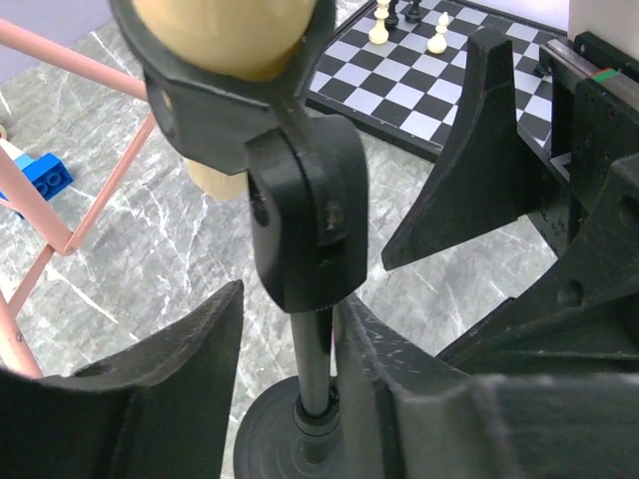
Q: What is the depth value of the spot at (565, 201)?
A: 0.180 metres
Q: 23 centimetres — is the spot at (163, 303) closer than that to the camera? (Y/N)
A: N
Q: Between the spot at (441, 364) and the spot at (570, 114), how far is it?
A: 0.135 metres
